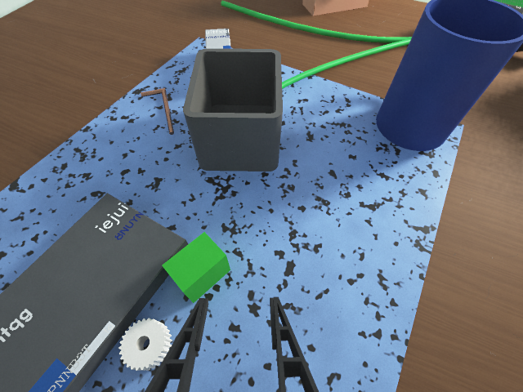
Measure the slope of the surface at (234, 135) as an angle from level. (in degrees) 90 degrees.
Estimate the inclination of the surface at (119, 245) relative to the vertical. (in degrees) 90 degrees.
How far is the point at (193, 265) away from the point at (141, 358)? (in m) 0.06 m.
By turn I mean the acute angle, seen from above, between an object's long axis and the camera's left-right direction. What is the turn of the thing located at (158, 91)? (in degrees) 73 degrees.
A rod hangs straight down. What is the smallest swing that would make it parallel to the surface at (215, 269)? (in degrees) 1 degree.
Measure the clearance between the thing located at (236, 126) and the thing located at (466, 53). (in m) 0.10 m.
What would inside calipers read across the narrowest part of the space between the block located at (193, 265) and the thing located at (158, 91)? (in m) 0.13 m.
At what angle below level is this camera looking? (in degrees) 57 degrees.
